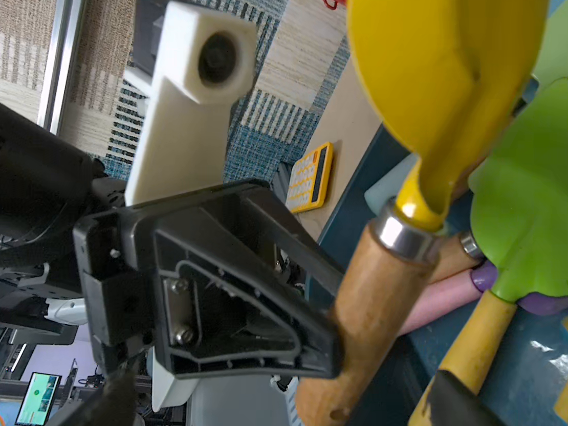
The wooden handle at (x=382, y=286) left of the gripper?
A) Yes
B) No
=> B
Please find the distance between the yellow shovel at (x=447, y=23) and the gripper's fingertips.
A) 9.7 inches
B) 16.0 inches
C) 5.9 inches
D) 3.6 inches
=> D
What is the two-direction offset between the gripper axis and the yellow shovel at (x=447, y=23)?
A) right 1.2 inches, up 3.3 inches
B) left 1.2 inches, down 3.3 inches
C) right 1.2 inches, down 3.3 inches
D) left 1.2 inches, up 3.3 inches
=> A
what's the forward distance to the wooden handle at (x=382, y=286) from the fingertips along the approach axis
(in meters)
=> 0.017 meters
